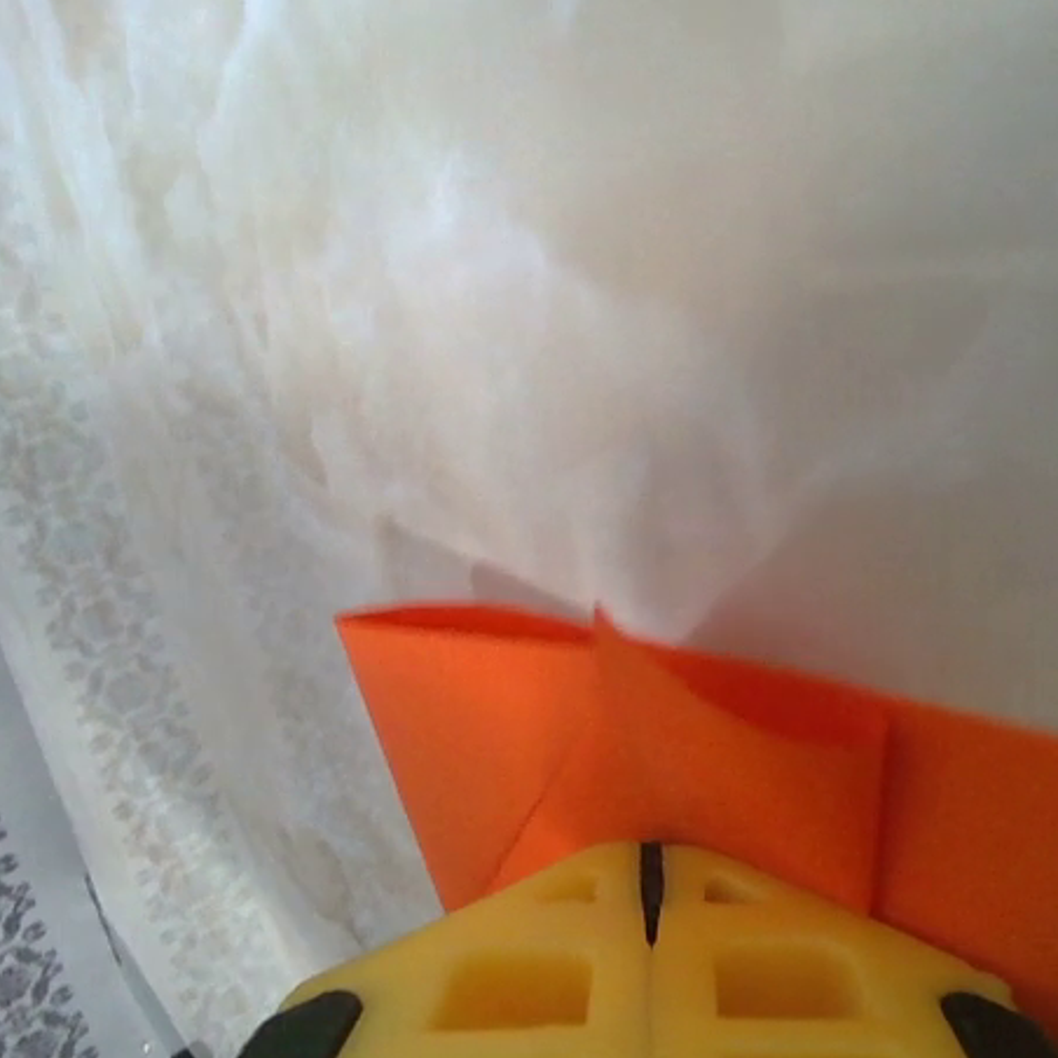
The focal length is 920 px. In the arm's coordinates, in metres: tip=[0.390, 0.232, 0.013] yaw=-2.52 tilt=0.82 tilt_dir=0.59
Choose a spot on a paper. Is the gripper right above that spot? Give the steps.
Paper: at (722, 757)
Where the gripper would land: (675, 878)
Offset right in the image ≈ 0.006 m
Offset up in the image ≈ 0.019 m
Image right, in the arm's axes = (cos(yaw), sin(yaw)) = (cos(-2.52), sin(-2.52)) = (-0.813, -0.582)
Image up, in the arm's axes = (-sin(yaw), cos(yaw)) = (0.582, -0.813)
Move = offset right · image right + offset up · image up = 0.006 · (-0.813, -0.582) + 0.019 · (0.582, -0.813) = (0.006, -0.019) m
Target = tip + move = (0.390, 0.232) + (0.006, -0.019) = (0.396, 0.213) m
Distance to move = √(0.006² + (-0.019)²) = 0.01992 m
Lined up (within 0.02 m)? 0.01992 < 0.02, so yes
